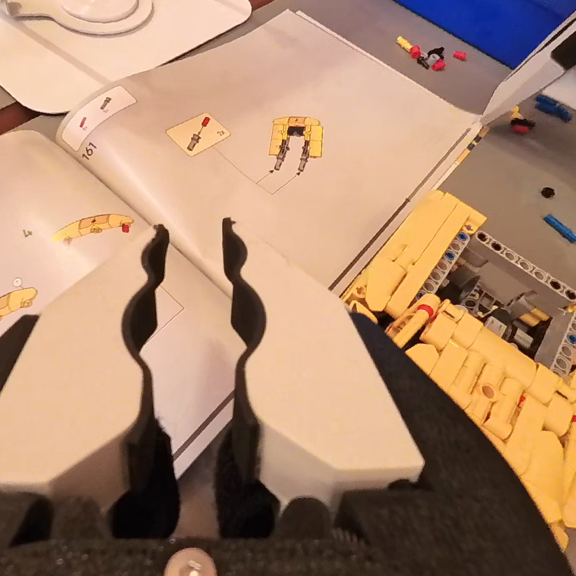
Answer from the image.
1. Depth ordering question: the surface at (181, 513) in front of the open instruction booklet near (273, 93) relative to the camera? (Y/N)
Y.
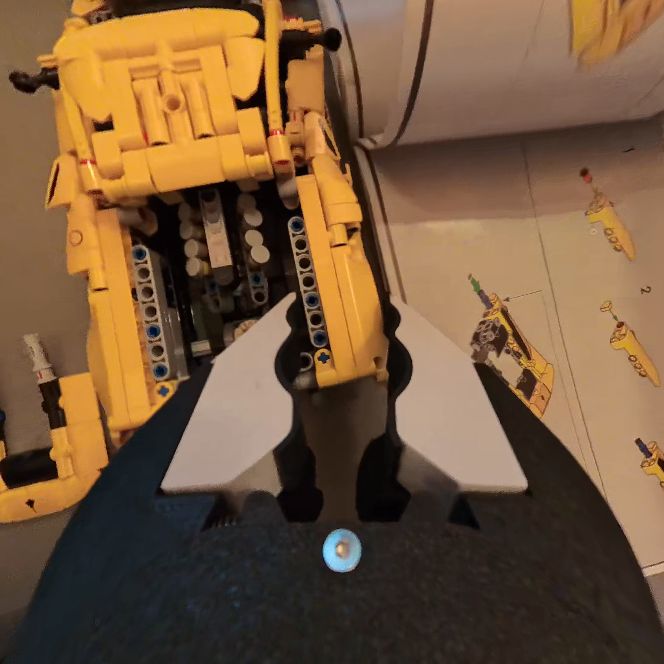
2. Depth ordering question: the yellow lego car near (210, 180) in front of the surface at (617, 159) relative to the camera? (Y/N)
Y.
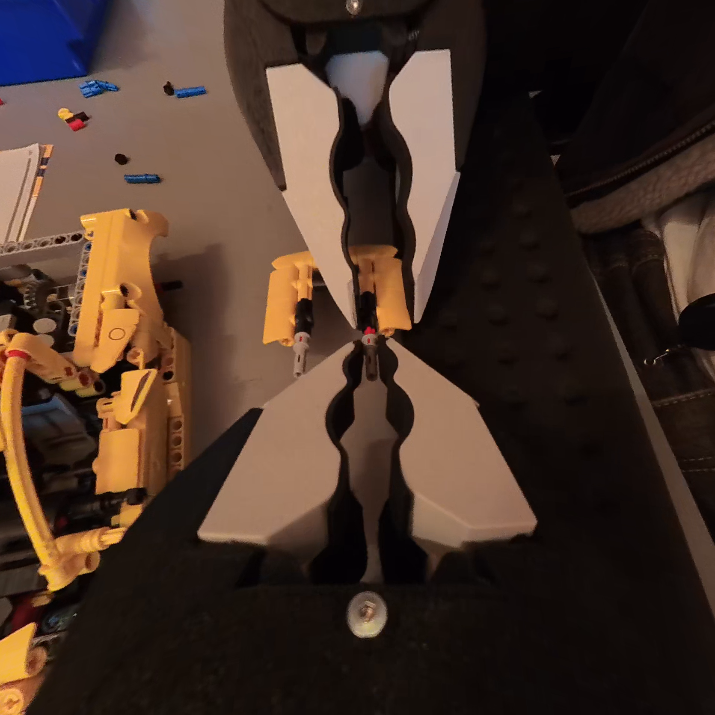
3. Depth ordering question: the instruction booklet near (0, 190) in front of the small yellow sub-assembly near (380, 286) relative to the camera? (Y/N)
N.
